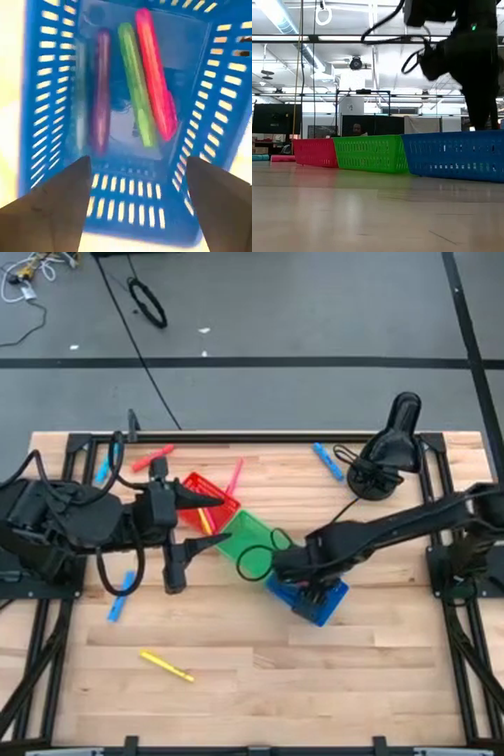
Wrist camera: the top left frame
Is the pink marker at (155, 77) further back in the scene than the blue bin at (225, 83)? Yes
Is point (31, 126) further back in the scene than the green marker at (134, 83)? No
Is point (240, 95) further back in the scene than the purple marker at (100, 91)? No
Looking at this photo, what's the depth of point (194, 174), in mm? Depth: 95 mm.
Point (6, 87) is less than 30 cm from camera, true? Yes
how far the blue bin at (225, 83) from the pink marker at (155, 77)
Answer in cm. It comes to 4.4 cm.
